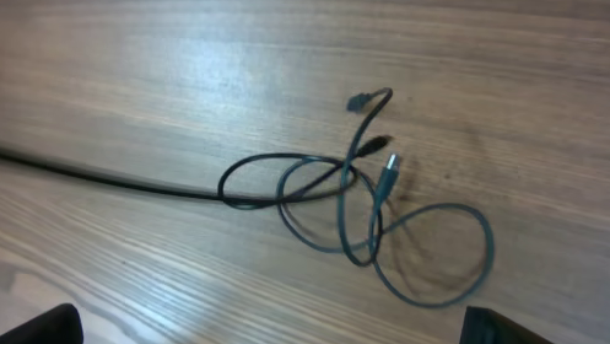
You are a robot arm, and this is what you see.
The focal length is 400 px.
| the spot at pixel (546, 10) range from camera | 327 millimetres |
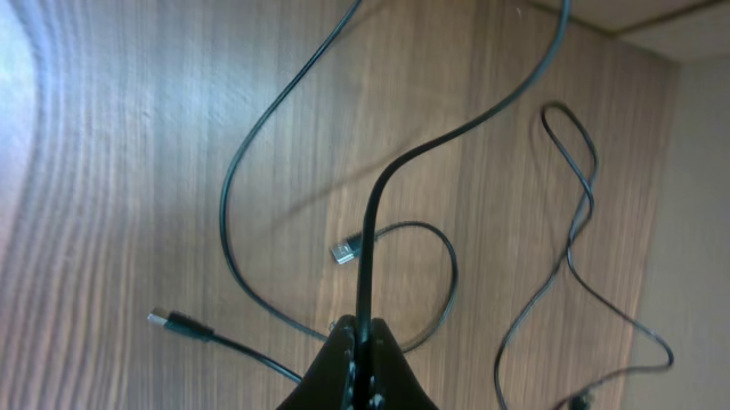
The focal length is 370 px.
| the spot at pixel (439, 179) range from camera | 304 millimetres |
